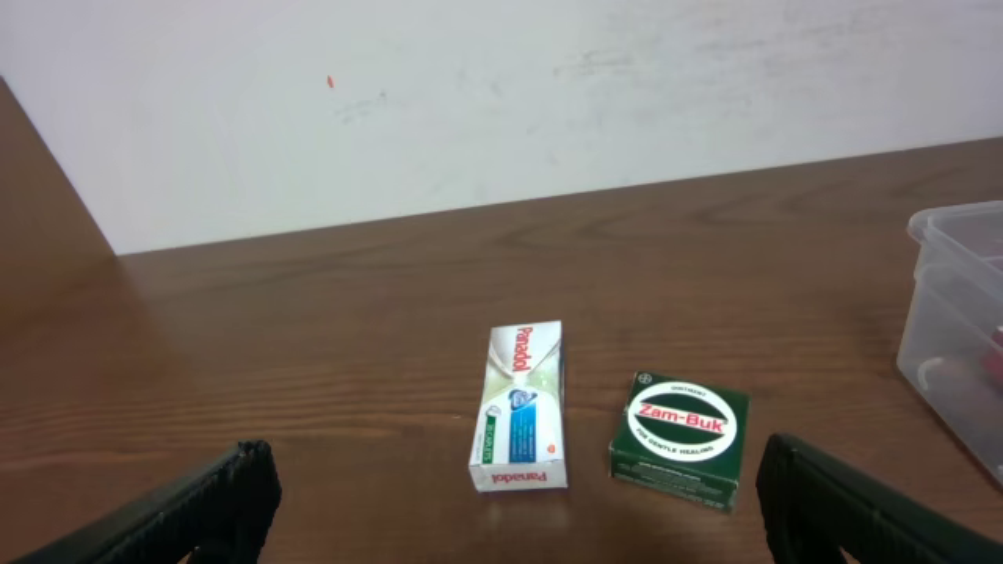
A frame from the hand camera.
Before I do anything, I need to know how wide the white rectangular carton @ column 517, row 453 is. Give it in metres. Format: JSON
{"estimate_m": 0.047}
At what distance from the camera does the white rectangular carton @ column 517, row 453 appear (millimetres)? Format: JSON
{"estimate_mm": 268}
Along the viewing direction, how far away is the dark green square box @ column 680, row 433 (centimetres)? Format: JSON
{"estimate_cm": 26.5}
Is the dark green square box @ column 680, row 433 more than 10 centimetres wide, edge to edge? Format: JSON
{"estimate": false}
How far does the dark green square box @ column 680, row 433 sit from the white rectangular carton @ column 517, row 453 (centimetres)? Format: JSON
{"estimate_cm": 8.6}
